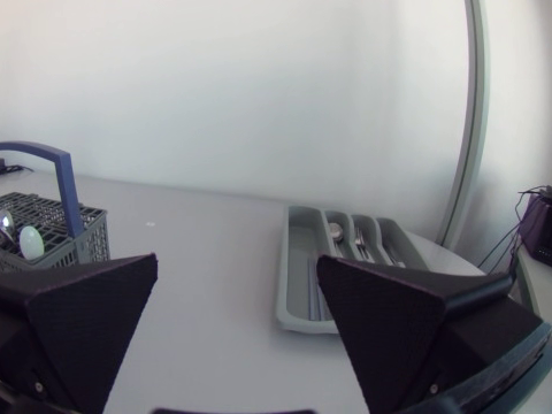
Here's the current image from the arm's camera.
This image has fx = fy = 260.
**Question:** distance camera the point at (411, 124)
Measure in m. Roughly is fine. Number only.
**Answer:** 0.76

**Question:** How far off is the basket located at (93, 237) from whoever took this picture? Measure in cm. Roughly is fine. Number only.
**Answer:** 25

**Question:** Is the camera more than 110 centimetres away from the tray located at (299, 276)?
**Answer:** no

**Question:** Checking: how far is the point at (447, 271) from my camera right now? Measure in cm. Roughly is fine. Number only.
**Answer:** 50

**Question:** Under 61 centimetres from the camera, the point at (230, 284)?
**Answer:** yes

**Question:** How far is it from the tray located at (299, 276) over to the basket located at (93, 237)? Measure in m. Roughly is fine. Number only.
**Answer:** 0.32

